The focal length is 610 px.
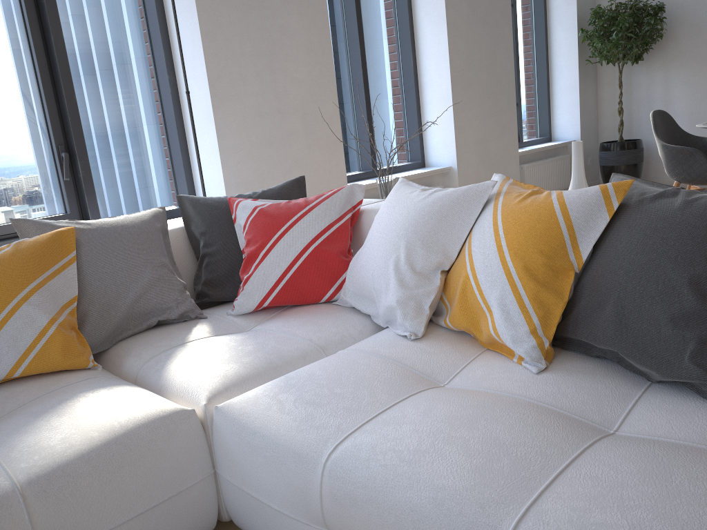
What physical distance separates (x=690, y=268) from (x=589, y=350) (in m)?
0.31

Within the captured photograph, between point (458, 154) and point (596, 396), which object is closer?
point (596, 396)

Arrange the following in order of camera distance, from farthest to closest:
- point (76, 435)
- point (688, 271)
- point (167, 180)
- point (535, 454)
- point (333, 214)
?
point (167, 180) > point (333, 214) > point (76, 435) > point (688, 271) > point (535, 454)

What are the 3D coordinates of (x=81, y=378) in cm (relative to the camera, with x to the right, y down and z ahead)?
(-76, 32, 172)

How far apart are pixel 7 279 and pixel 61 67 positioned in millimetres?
1914

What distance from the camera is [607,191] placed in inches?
57.7

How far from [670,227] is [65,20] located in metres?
3.30

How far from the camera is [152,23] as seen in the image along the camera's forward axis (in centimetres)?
365

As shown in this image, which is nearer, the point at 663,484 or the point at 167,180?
the point at 663,484

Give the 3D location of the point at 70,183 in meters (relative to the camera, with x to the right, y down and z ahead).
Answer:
(-1.57, -0.45, 3.40)

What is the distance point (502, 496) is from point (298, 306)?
1255mm

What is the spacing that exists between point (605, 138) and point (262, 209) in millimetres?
5861

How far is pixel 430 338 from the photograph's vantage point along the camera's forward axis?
1689mm

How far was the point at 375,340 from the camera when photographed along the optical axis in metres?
1.75

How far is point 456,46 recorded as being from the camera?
5.05m

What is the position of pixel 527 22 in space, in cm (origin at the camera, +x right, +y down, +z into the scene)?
(188, -263, 664)

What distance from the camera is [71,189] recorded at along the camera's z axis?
3.41m

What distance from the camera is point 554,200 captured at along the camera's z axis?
5.02 feet

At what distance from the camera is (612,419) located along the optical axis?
1228 mm

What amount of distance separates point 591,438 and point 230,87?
9.93ft

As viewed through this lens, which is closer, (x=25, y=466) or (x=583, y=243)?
(x=25, y=466)

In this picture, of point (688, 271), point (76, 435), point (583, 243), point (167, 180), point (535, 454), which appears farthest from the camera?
point (167, 180)

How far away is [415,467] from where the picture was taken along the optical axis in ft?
3.65
